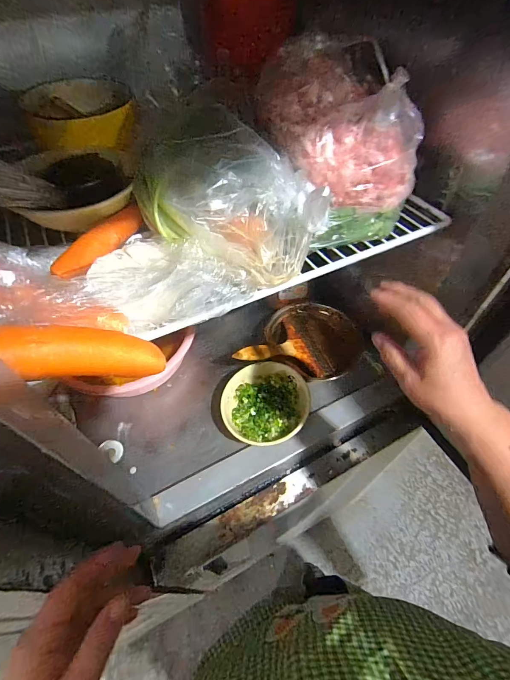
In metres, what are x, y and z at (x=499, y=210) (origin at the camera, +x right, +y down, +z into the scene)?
(0.285, -0.150, 0.382)

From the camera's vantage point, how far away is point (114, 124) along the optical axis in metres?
0.455

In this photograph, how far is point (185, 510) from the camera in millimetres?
533

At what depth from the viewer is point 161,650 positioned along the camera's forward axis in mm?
1121

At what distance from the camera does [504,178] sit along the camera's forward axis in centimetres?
36.6

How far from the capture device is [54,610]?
256 millimetres

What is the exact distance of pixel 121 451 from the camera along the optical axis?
0.606m

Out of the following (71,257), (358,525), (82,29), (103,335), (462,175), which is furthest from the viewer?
(358,525)

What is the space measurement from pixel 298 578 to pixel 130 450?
1.001m

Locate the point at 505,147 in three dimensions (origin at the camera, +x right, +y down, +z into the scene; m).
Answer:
(0.271, -0.207, 0.354)

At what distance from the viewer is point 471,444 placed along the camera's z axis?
306mm

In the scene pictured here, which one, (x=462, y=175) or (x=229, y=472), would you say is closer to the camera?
(x=462, y=175)

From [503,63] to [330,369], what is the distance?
496 millimetres

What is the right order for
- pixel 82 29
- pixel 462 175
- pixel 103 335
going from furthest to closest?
pixel 82 29 > pixel 462 175 > pixel 103 335

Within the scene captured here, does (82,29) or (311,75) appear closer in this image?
(311,75)

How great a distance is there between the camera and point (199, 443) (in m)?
0.622

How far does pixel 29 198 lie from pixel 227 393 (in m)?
0.419

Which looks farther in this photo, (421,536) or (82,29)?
(421,536)

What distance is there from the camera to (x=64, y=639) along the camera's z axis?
25.0 centimetres

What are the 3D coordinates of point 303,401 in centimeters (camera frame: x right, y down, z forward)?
(8.8, 11.3, 60.3)

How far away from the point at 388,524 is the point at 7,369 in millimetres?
1477

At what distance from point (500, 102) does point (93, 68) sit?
595 millimetres

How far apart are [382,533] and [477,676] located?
1267 mm
